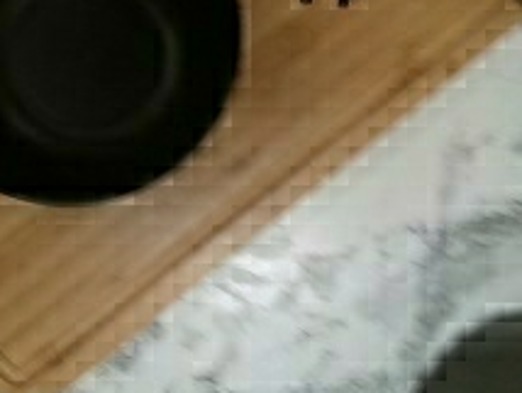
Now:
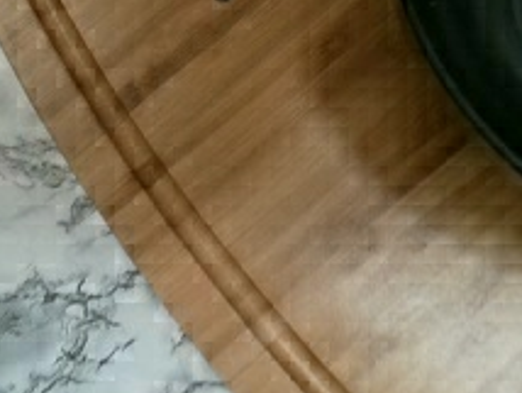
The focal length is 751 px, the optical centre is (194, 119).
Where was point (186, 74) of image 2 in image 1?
out of view
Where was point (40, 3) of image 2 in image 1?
out of view
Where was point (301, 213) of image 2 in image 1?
out of view
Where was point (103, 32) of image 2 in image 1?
out of view
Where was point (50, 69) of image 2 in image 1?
out of view
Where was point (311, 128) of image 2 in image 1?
out of view
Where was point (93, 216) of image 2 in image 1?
out of view
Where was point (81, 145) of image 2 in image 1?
out of view
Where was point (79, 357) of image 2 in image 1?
out of view
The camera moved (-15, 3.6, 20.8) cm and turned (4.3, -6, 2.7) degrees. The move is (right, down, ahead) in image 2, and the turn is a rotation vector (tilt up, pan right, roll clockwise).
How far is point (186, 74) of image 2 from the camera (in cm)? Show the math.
Match in image 1: out of view, so can't triangulate
Depth by eye: about 23.7 cm
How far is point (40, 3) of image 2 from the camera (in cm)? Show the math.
Match in image 1: out of view, so can't triangulate
Depth by eye: about 24.8 cm
